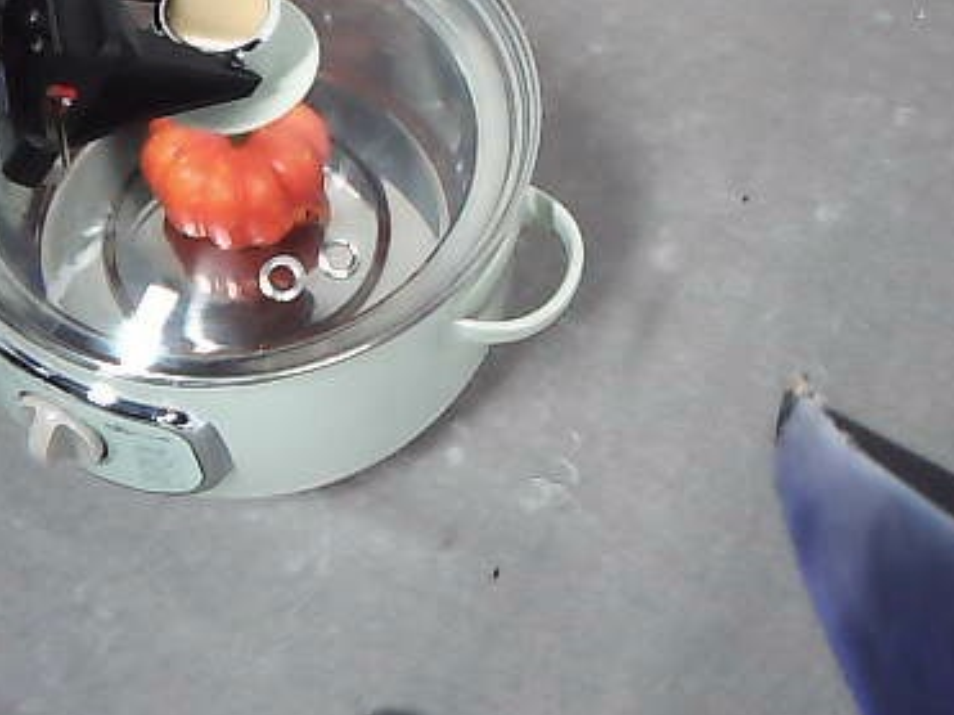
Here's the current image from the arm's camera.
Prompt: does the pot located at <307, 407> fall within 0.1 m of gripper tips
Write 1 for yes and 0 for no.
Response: 0

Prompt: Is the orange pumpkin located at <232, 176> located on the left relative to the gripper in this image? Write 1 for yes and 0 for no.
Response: 1

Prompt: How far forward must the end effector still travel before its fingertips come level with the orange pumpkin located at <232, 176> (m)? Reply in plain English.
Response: Looks like 0.332 m.

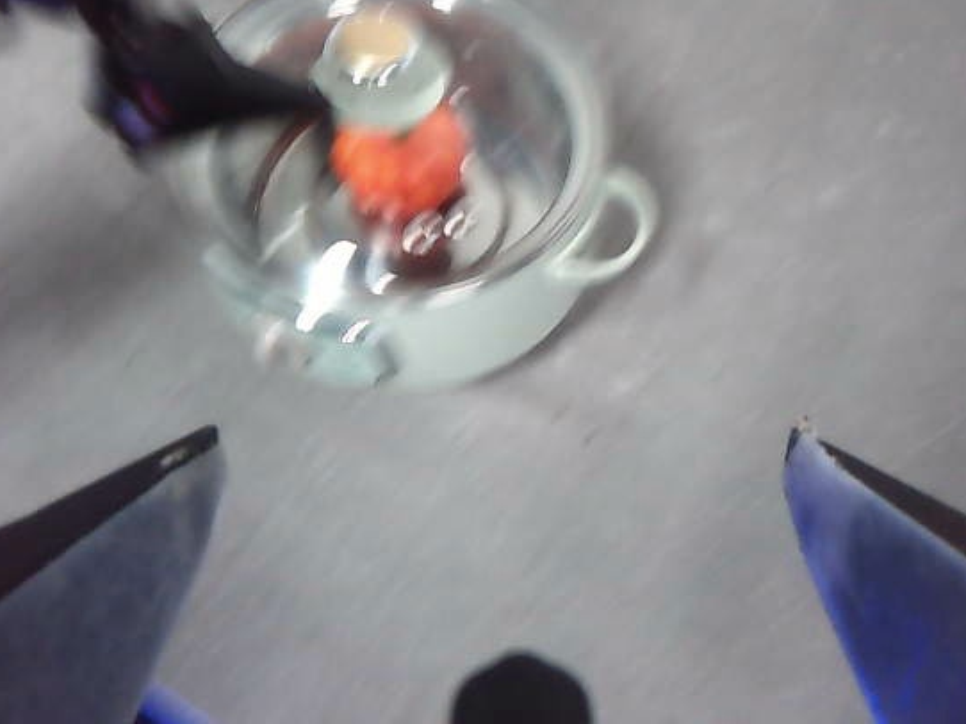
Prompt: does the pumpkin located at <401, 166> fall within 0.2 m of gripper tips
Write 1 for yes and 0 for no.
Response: 0

